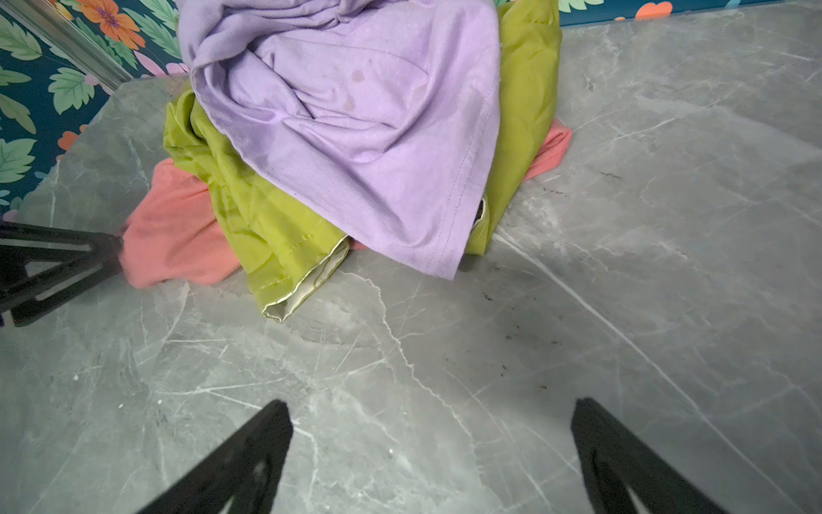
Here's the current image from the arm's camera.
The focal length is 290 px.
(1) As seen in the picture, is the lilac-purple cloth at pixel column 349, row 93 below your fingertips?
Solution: No.
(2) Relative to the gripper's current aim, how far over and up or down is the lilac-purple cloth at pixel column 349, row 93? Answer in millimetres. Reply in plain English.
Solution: To center the lilac-purple cloth at pixel column 349, row 93 on the tool axis, the gripper moves 55 millimeters to the left and 88 millimeters up.
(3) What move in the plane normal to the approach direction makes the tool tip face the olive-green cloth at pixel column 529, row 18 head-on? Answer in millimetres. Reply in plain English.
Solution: Lining the jaws up with the olive-green cloth at pixel column 529, row 18 requires a translation of 74 millimeters to the right and 133 millimeters up.
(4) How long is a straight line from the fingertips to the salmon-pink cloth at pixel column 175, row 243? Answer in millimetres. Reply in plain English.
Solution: The Euclidean distance from the gripper fingertips to the salmon-pink cloth at pixel column 175, row 243 is 268 millimeters.
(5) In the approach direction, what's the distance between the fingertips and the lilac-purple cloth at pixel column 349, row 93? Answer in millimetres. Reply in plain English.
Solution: Depth-wise, along the approach, the lilac-purple cloth at pixel column 349, row 93 lies in front of the fingers by 175 millimeters.
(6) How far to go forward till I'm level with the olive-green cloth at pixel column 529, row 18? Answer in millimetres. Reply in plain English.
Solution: The olive-green cloth at pixel column 529, row 18 lies ahead of the gripper tips, along the gripper axis, by 191 millimeters.
